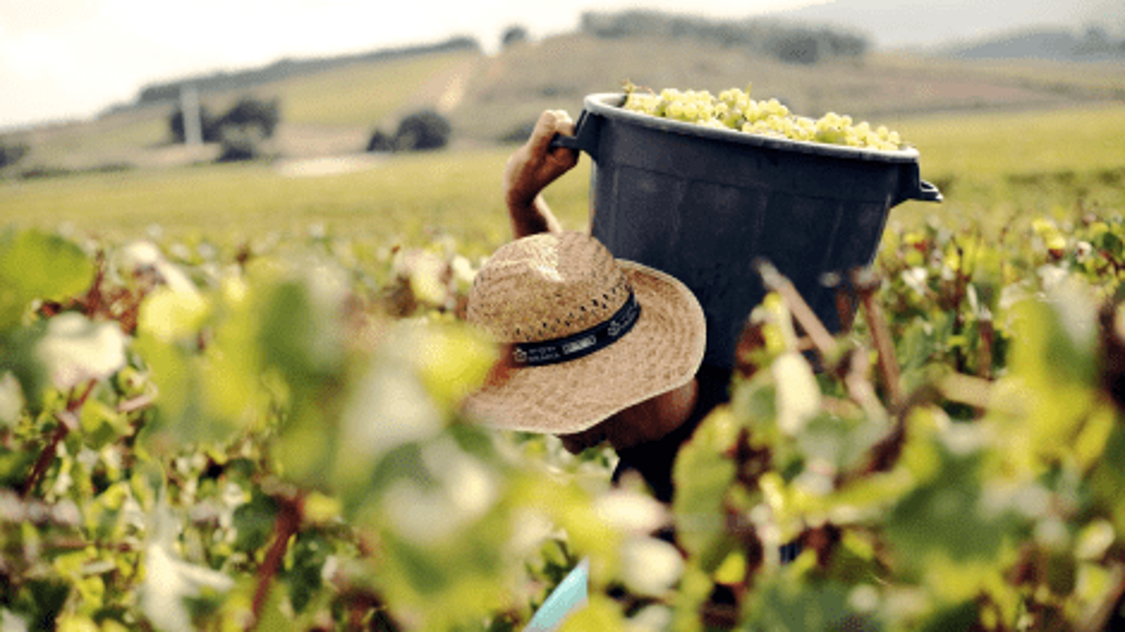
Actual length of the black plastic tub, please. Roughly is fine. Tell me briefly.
Best guess, 0.5 metres.
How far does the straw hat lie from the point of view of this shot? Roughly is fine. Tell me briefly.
1.3 metres.
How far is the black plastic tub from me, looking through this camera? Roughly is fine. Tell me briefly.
Close to 1.3 metres.
